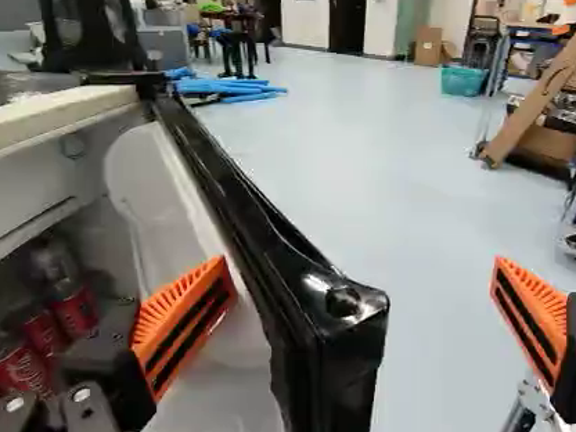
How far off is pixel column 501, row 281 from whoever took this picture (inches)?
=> about 5.9in
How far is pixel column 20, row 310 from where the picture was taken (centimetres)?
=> about 56.0cm
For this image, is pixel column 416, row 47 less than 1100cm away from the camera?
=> yes
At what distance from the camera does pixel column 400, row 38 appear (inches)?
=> about 227.5in
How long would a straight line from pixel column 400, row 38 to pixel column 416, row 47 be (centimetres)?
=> about 45.0cm
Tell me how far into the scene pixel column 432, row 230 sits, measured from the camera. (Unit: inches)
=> about 57.0in
